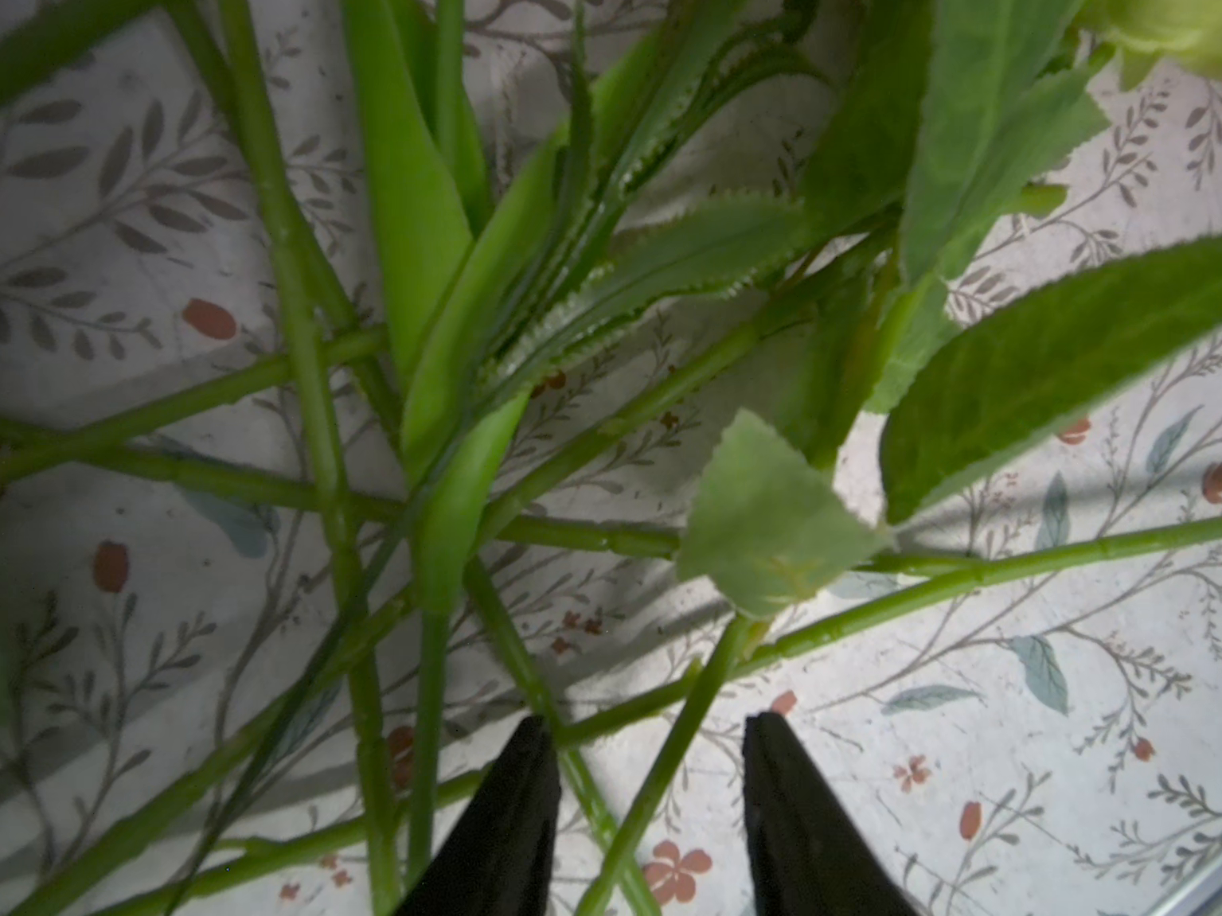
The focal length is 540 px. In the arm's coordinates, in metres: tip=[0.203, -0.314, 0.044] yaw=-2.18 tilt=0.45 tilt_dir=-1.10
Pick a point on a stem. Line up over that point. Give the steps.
Stem: at (621, 861)
Where the gripper would land: (615, 659)
Offset right in the image ≈ 0.000 m
Offset up in the image ≈ -0.047 m
Image right, in the arm's axes = (cos(yaw), sin(yaw)) = (cos(-2.18), sin(-2.18)) = (-0.572, -0.820)
Image up, in the arm's axes = (-sin(yaw), cos(yaw)) = (0.820, -0.572)
Move = offset right * image right + offset up * image up = 0.000 * (-0.572, -0.820) + (-0.047) * (0.820, -0.572) = (-0.039, 0.027) m
Target = tip + move = (0.203, -0.314) + (-0.039, 0.027) = (0.164, -0.287) m
Distance to move = sqrt((-0.039)^2 + 0.027^2) = 0.047 m
Lined up to begin with (within 0.02 m)? 0.047 >= 0.02, so no
